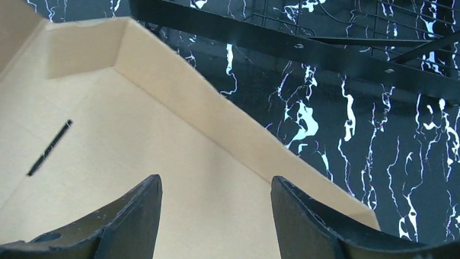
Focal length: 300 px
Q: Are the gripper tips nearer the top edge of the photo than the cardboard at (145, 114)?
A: no
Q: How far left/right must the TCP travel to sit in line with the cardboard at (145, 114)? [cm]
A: left 6.7 centimeters
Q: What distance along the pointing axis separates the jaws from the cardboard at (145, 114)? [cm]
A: 12.3 centimeters
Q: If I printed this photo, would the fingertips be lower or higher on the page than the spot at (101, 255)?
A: higher
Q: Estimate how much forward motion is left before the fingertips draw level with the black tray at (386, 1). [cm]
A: 27.6 centimeters
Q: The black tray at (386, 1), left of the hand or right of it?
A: right
